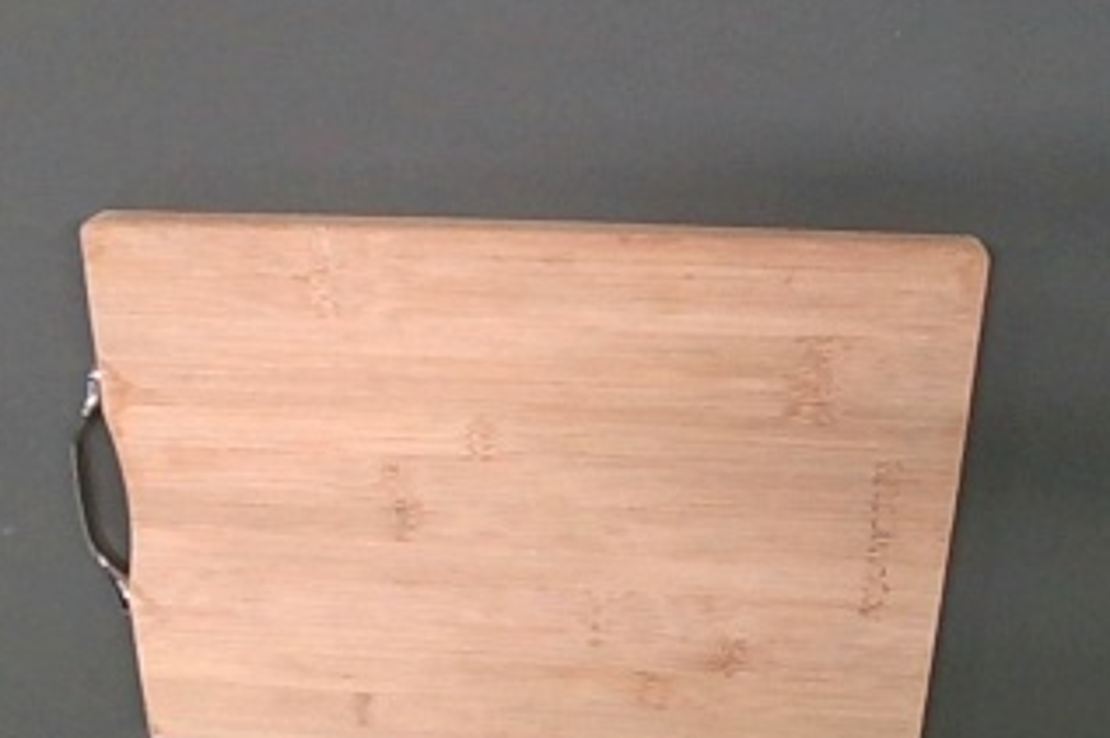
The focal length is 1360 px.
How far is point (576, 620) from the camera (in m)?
0.550
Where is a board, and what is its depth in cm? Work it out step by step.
Position in the image: (540, 501)
Endpoints: (125, 486), (955, 516)
Span in the image = sqrt((955 - 125)^2 + (516 - 486)^2) = 831 px
Real span ≈ 32.6 cm
Depth = focal length * real span / span in the image = 1360 * 32.6 / 831 = 53.4 cm
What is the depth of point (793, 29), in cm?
46.4
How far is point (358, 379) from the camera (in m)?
0.518
